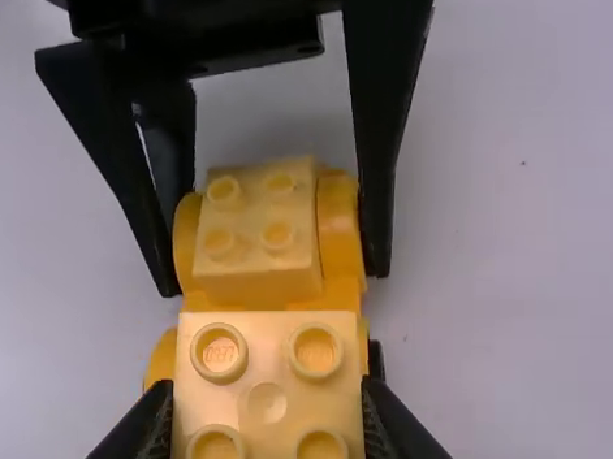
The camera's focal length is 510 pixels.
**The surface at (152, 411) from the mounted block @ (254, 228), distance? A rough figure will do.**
5 cm

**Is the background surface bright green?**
No, it's pale greyish.

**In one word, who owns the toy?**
Unknown

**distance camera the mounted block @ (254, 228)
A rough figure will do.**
12 cm

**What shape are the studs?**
Round, like short cylinders

